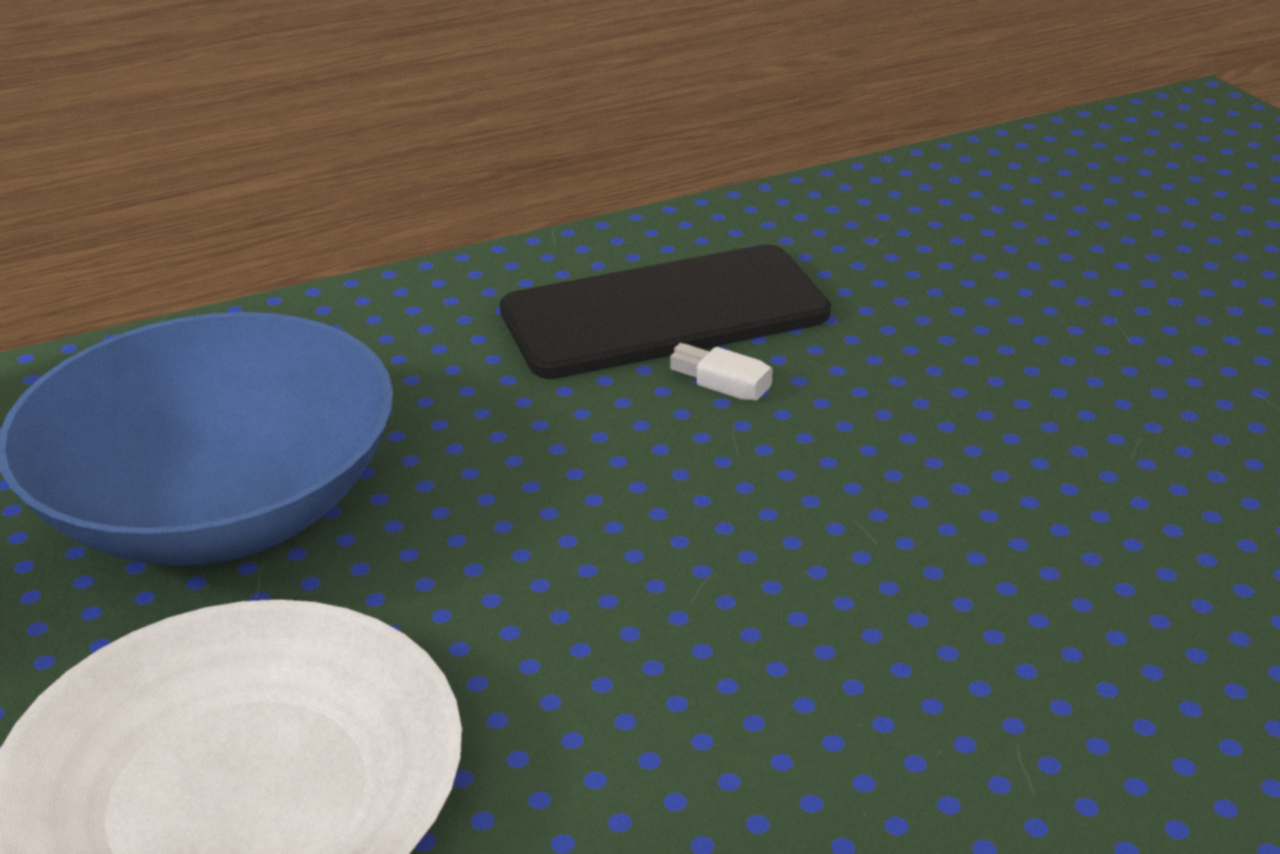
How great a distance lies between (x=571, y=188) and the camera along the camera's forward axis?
7.583 feet

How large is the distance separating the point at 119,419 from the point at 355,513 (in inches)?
4.23

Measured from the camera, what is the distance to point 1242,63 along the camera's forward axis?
8.693 ft

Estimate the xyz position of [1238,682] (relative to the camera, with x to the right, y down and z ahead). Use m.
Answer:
(0.199, 0.085, 0.519)

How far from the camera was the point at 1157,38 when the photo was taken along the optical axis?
2748 millimetres

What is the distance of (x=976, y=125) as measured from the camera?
2466 millimetres

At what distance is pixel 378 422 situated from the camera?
0.57 metres

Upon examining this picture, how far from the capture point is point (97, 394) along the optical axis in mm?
621

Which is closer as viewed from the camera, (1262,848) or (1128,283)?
(1262,848)

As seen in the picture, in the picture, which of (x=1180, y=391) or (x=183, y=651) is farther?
(x=1180, y=391)

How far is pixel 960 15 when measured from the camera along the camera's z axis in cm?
285.5

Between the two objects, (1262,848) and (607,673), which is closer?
(1262,848)

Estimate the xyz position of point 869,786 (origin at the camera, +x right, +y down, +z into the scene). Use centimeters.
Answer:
(7.1, 11.2, 48.5)

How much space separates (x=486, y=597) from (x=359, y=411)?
102 millimetres

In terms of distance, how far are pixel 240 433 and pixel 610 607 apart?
18.4 centimetres

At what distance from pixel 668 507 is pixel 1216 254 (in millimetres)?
330

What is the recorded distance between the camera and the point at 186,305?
2.05 metres

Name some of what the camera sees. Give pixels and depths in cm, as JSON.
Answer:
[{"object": "bowl", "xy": [198, 436], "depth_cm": 63.5}, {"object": "phone", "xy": [661, 310], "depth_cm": 70.6}]
